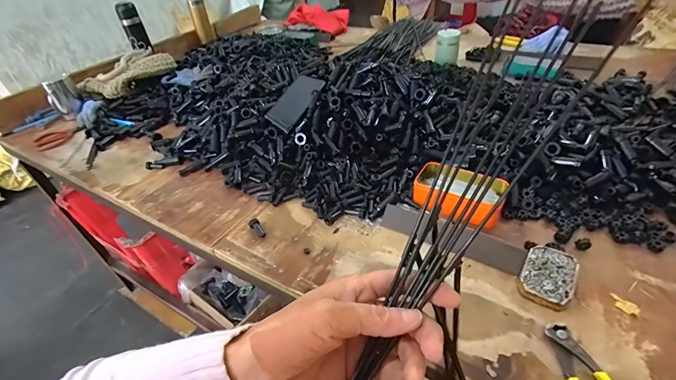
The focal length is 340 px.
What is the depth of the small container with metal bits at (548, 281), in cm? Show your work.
Edge pixels: (522, 267), (576, 287)
Actual span parallel to the image plane: about 7.8 cm
Span in pixels = sqrt((576 - 522)^2 + (287 - 267)^2) = 58 px
Distance = focal length * actual span / span in pixels = 340 * 7.8 / 58 = 45.7 cm
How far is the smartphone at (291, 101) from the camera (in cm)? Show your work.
Edge pixels: (316, 78), (276, 126)
Actual span parallel to the image plane: about 14.0 cm
Span in pixels = sqrt((316 - 276)^2 + (126 - 78)^2) = 62 px
Distance = focal length * actual span / span in pixels = 340 * 14.0 / 62 = 76.8 cm
